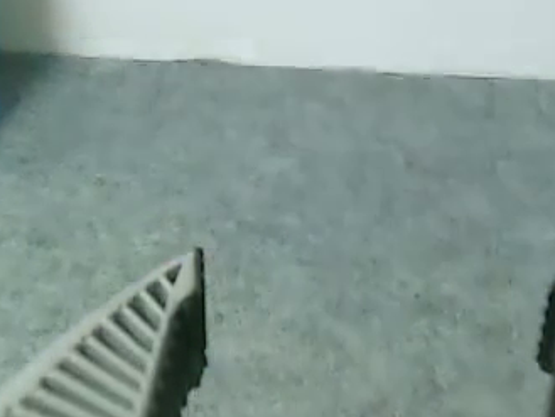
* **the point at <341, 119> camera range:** 50.5 centimetres.
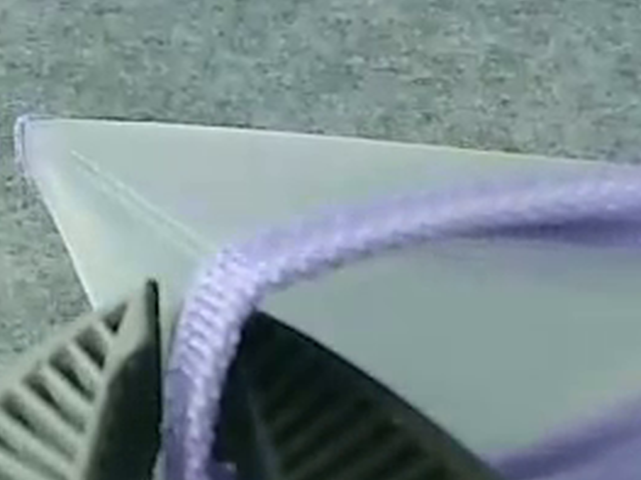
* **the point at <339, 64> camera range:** 38.9 centimetres.
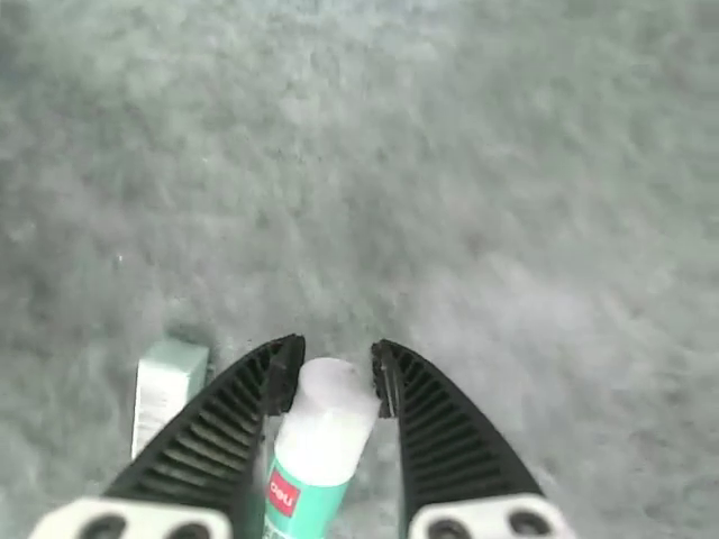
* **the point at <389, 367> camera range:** 11.9 centimetres.
